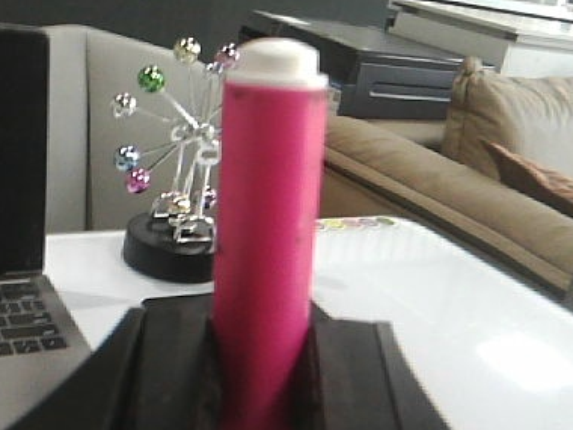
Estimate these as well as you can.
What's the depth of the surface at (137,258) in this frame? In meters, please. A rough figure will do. 0.68 m
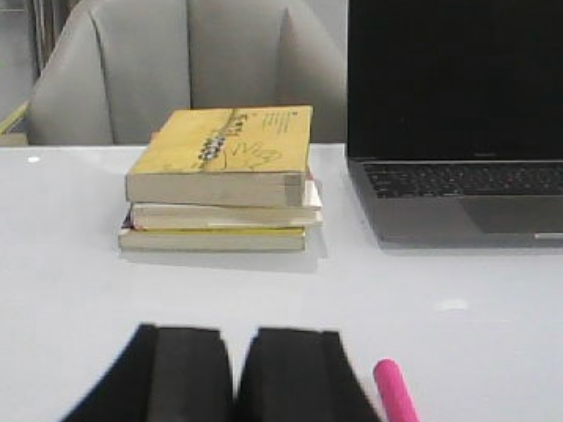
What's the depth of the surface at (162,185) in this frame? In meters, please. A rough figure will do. 0.61 m
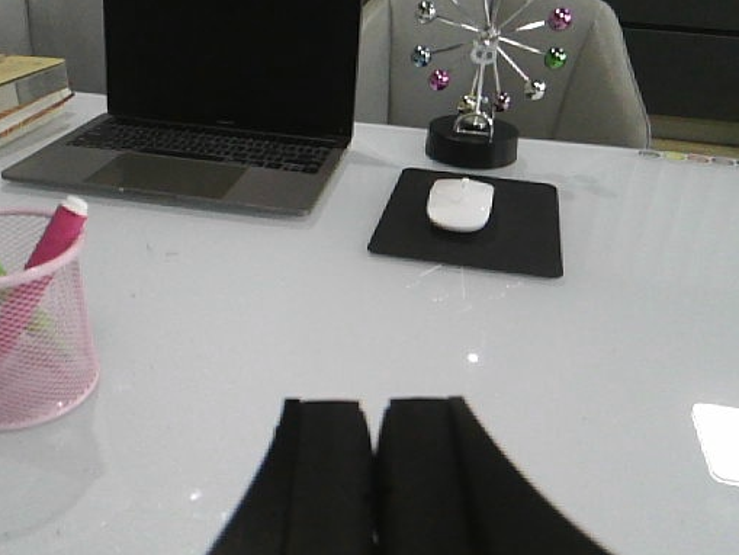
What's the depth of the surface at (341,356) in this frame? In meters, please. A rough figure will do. 0.48 m
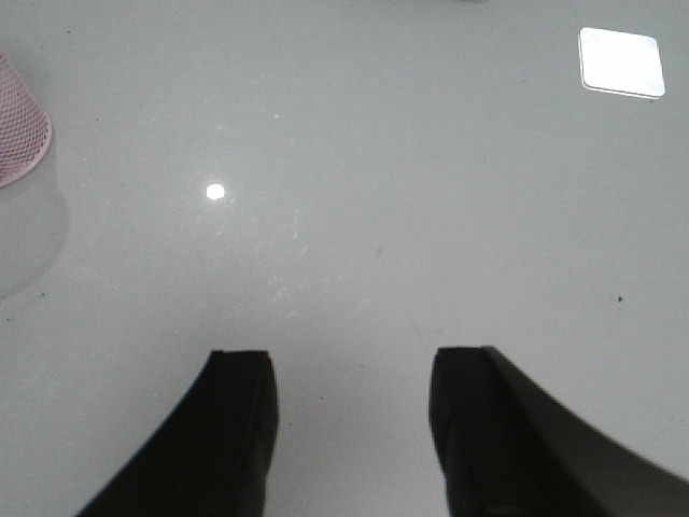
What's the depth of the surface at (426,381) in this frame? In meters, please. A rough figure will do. 0.30 m
